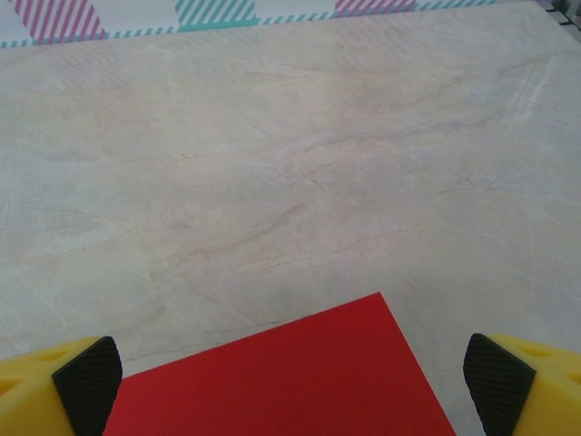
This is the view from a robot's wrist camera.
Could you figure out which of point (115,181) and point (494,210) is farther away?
point (115,181)

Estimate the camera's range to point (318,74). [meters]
approximately 0.296 m

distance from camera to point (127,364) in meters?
approximately 0.166 m

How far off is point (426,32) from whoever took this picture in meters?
approximately 0.326 m

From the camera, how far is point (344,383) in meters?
approximately 0.153 m

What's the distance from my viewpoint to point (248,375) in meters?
approximately 0.158 m

